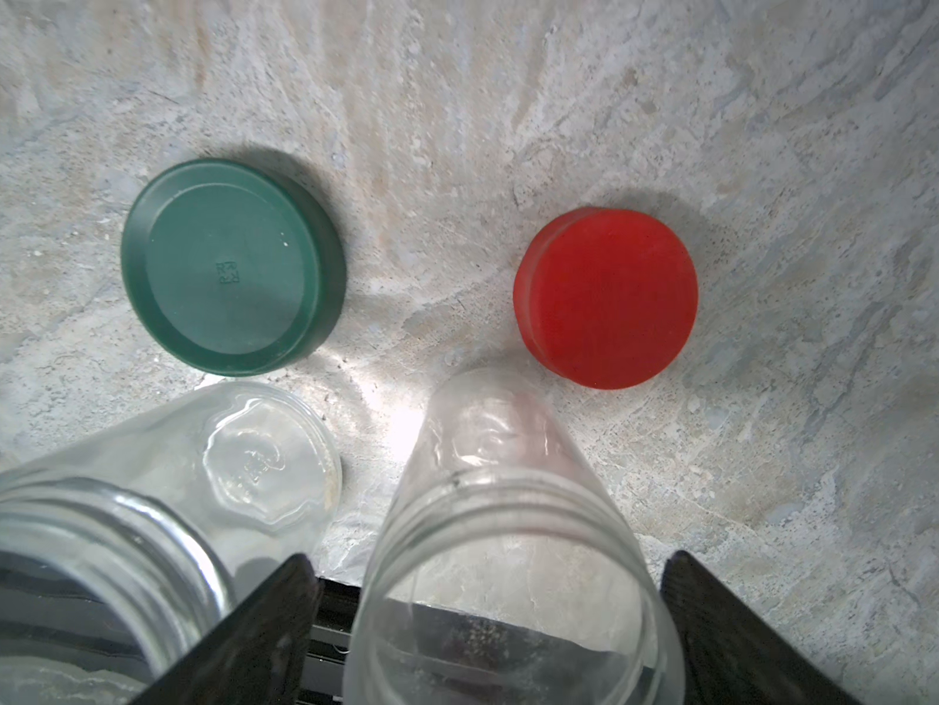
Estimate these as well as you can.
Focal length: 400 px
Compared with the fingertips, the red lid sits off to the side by 2 inches right.
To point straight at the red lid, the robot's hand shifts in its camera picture up.
